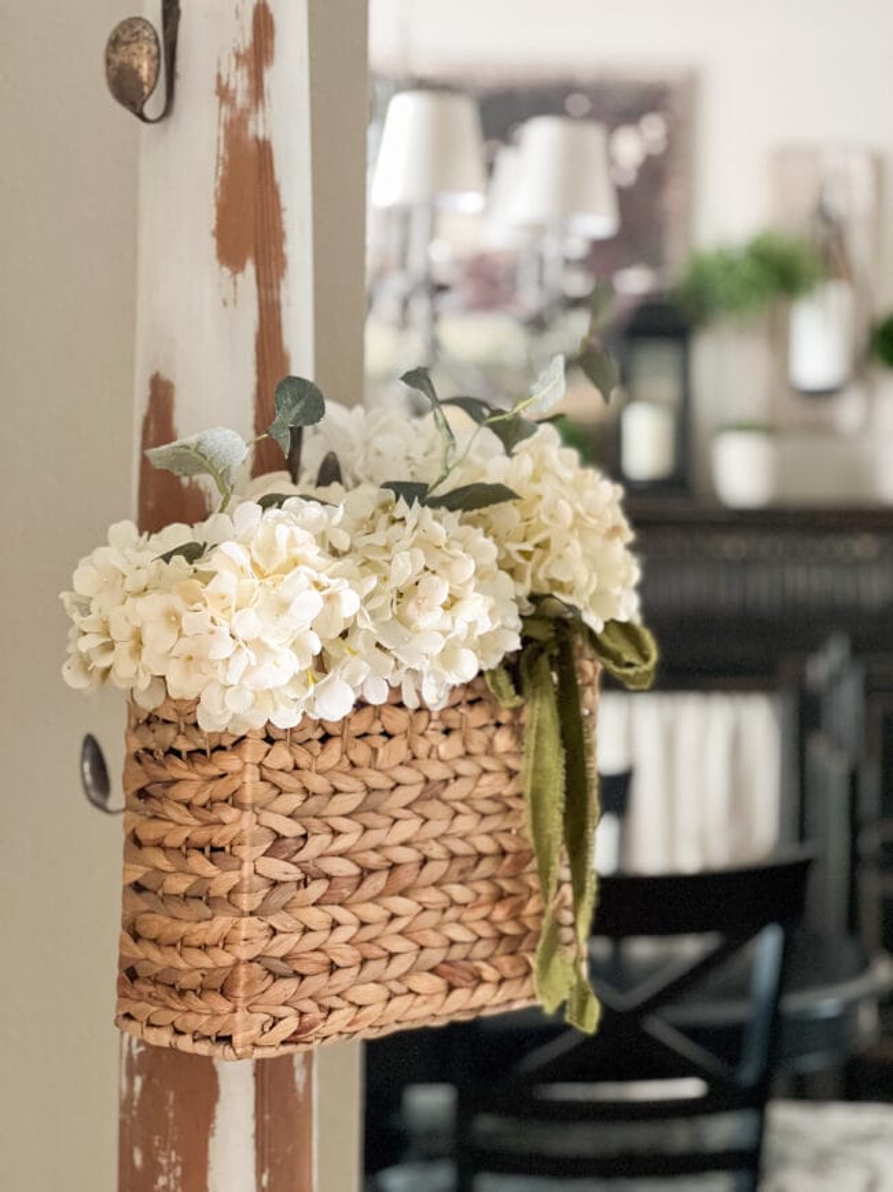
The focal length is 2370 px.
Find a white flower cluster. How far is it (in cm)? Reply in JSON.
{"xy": [351, 578], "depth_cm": 131.4}
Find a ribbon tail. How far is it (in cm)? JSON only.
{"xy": [579, 821], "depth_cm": 145.4}
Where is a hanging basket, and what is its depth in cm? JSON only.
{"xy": [327, 873], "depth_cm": 133.9}
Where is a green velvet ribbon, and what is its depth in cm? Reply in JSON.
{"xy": [568, 784], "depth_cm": 145.7}
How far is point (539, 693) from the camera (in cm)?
141.5
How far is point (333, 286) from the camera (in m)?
1.652
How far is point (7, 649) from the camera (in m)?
1.553
